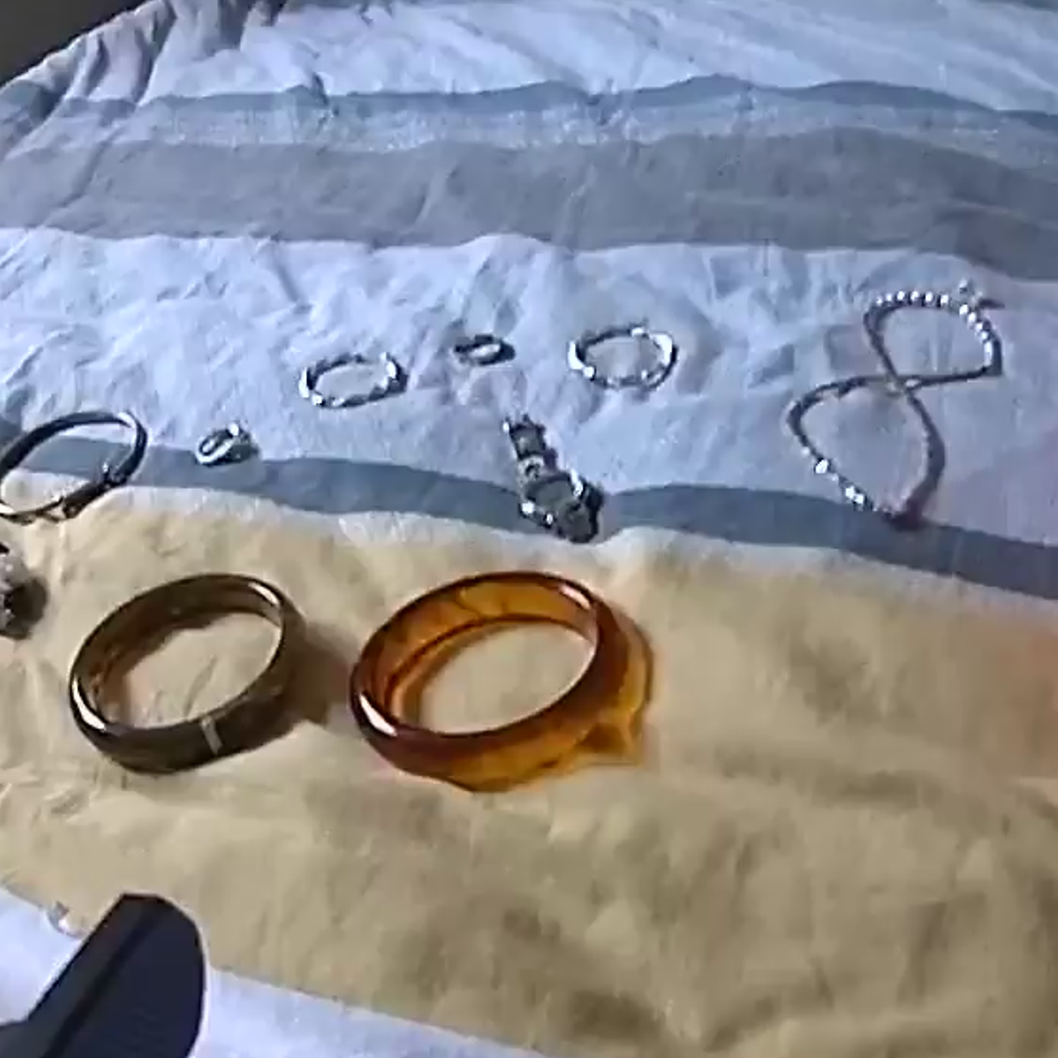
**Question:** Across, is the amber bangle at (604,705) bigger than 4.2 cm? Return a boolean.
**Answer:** true

